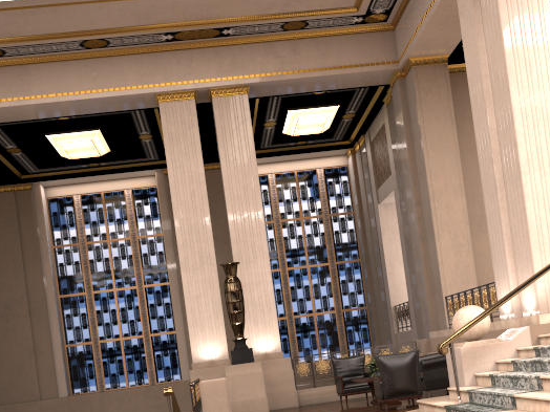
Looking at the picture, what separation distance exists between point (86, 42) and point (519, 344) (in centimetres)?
1027

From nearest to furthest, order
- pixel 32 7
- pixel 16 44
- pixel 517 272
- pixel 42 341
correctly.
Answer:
1. pixel 517 272
2. pixel 32 7
3. pixel 16 44
4. pixel 42 341

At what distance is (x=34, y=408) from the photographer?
77.3ft

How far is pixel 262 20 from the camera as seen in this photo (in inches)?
704

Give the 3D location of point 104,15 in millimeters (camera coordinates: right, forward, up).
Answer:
(-2956, 16967, 3273)

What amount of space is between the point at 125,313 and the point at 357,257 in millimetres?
6530

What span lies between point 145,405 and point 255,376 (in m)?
8.42

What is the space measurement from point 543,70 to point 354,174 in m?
13.2

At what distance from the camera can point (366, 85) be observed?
19.7 metres

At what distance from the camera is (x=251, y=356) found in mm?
16337

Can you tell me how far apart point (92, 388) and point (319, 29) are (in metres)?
11.7

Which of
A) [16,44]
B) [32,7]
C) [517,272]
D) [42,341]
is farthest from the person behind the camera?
[42,341]

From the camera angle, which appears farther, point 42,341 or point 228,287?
point 42,341

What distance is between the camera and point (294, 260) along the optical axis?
25575 mm

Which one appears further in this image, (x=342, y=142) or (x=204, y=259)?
(x=342, y=142)

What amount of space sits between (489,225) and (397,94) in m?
6.10

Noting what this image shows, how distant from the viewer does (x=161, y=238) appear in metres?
25.5

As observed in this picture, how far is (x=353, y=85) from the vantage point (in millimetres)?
19546

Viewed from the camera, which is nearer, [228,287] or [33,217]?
[228,287]

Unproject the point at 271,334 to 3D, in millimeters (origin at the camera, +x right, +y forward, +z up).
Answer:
(-79, 17887, -2506)

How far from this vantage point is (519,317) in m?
12.8

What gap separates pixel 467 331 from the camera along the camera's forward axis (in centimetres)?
1183

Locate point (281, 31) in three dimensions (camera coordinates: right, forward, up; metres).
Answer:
(0.15, 18.58, 3.32)
